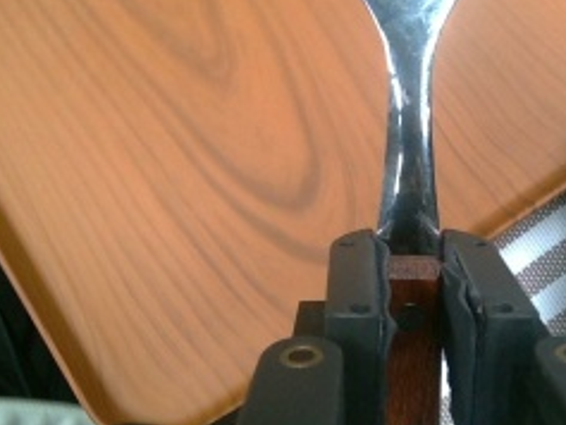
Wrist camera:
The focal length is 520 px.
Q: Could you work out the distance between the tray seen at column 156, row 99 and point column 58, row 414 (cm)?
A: Approximately 14.3 cm.
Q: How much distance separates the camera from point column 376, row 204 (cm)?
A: Approximately 21.3 cm.
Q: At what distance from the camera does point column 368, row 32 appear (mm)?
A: Approximately 224 mm.
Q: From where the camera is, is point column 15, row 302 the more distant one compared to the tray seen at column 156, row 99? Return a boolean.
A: True
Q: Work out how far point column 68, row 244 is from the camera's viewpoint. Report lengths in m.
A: Approximately 0.239 m.
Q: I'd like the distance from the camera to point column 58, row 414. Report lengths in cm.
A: Approximately 23.5 cm.
